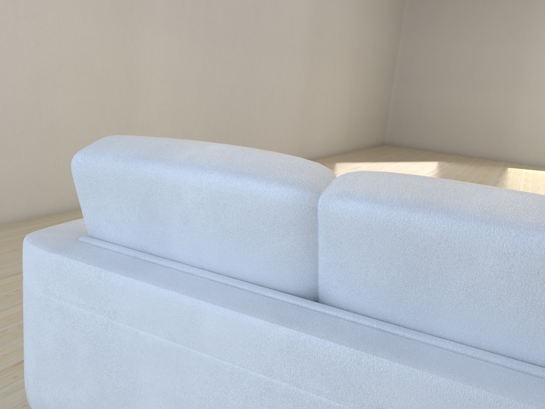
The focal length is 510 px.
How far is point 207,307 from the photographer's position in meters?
1.01

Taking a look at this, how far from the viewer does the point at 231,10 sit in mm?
4963

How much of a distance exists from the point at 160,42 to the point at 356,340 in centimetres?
375

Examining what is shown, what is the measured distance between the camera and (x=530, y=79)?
32.1 feet

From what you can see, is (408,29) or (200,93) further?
(408,29)

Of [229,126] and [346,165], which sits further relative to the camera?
[346,165]

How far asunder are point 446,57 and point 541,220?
10.5 meters

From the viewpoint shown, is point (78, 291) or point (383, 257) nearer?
point (383, 257)

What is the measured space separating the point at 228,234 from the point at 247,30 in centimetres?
461

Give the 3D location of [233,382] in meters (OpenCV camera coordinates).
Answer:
(-0.08, 0.35, 1.01)

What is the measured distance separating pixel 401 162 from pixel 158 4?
525 cm

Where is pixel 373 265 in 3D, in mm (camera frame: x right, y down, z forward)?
(188, 114, 947)

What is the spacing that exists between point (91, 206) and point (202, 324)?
0.45m

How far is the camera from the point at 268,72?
5.86m

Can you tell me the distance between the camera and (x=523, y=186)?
7011 millimetres

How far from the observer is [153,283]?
1078mm

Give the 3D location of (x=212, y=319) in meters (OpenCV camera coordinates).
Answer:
(-0.12, 0.23, 1.01)

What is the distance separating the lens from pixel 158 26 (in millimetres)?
4093

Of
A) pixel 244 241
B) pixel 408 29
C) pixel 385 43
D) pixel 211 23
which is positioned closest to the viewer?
pixel 244 241

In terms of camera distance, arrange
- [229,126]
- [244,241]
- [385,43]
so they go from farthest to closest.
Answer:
[385,43]
[229,126]
[244,241]

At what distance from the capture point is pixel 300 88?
6.73 meters

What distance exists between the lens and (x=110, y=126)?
3830mm

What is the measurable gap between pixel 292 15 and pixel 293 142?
5.24 ft
